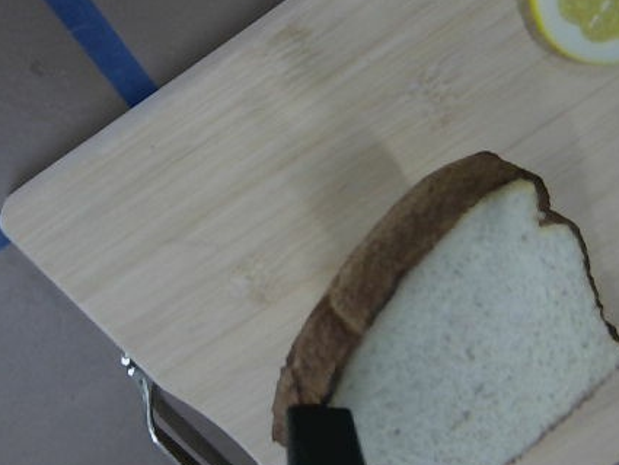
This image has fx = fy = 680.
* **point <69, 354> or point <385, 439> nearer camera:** point <385, 439>
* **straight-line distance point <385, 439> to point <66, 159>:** 0.115 metres
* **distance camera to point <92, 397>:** 0.235 metres
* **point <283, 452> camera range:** 0.248 metres
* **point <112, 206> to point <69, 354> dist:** 0.066 metres
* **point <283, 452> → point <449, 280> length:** 0.119 metres
